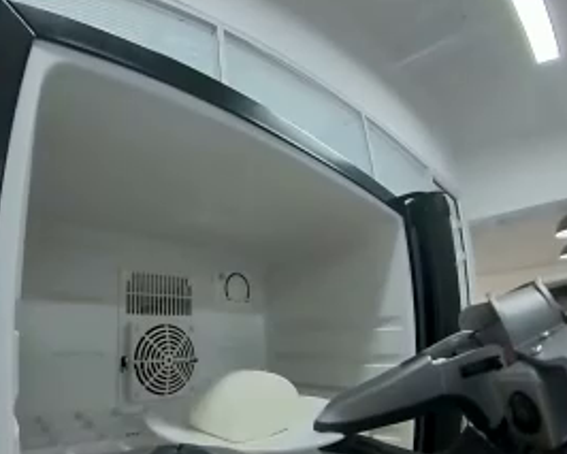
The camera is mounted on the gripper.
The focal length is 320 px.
Is the spot at pixel (455, 348) less than 0.1 m away from where the picture was taken?
No
Point to the plate.
(301, 429)
Judge whether the spot at pixel (35, 293) lies more than 0.13 m away from the camera.
Yes
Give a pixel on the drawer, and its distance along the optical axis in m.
Not in frame
